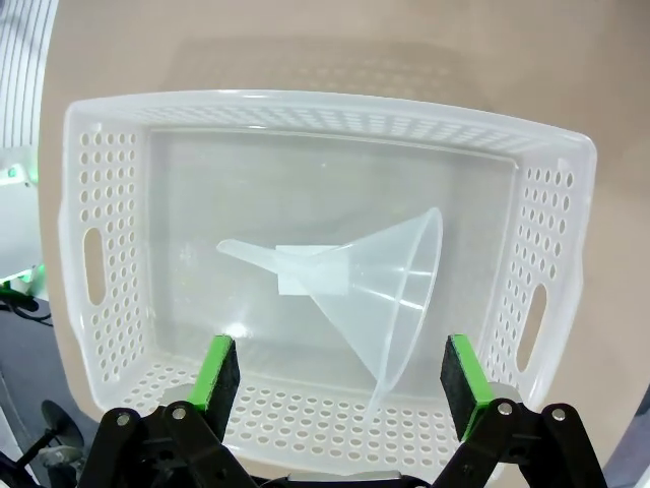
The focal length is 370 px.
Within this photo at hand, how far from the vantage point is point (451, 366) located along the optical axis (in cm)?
12.3

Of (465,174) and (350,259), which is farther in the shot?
(350,259)

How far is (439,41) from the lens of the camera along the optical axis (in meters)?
0.20

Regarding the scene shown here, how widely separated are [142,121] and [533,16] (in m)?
0.28

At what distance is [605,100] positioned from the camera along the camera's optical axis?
190 mm

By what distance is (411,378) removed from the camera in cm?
25.8

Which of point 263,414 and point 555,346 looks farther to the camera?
point 263,414

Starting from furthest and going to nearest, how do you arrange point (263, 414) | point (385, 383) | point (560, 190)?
point (385, 383) > point (263, 414) > point (560, 190)

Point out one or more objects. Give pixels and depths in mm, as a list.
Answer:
- funnel [386,280]: 244 mm

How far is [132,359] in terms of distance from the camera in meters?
0.26

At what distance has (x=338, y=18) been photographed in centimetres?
20.8

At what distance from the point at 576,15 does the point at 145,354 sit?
43.1 centimetres

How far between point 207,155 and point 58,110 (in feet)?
0.55

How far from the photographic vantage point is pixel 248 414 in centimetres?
23.9

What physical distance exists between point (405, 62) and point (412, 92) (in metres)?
0.02

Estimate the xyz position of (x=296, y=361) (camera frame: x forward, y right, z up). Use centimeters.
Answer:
(26.8, -2.3, -8.4)

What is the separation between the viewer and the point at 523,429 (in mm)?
83

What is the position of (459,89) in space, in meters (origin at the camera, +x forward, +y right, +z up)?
(0.209, 0.085, 0.101)
